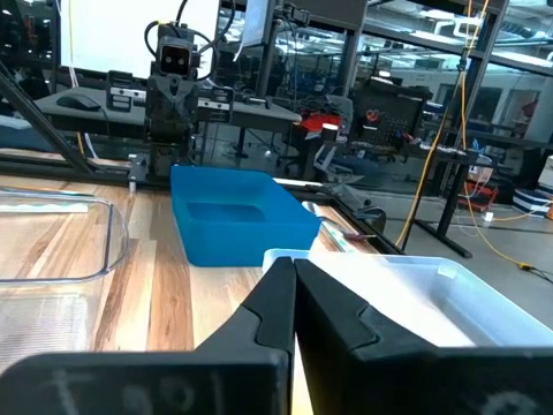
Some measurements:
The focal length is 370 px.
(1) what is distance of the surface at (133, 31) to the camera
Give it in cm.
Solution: 293.8 centimeters or so.
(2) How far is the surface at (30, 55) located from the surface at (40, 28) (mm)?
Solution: About 243 millimeters.
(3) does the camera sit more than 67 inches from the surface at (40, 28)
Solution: Yes.
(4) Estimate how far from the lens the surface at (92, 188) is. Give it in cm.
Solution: I'd say 66.8 centimeters.
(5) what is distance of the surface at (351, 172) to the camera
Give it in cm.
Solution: 390.5 centimeters from the camera.
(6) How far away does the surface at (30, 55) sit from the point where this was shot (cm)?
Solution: It's roughly 301.2 centimeters from the lens.
